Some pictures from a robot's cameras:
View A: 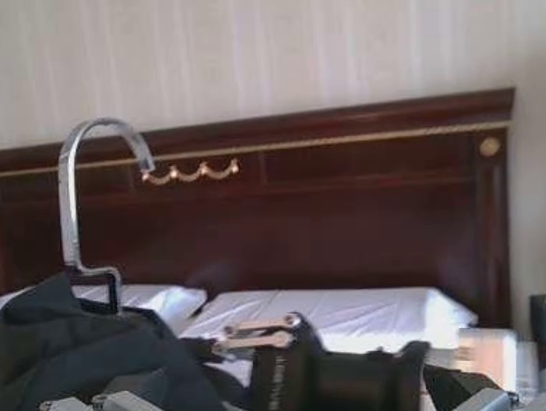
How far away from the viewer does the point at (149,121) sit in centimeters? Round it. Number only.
193
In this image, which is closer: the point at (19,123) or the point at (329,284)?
point at (329,284)
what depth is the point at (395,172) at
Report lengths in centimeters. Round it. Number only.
162
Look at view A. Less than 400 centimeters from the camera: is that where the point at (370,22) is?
yep
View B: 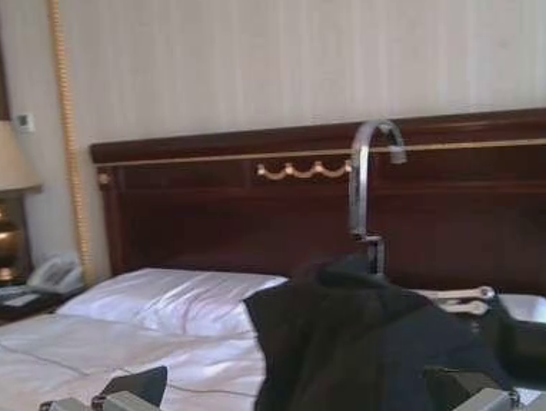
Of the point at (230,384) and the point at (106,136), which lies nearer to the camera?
point at (230,384)
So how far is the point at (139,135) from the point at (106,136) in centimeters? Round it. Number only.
18
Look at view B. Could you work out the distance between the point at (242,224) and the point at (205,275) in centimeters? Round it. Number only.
24
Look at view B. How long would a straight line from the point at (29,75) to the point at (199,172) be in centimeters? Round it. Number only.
106
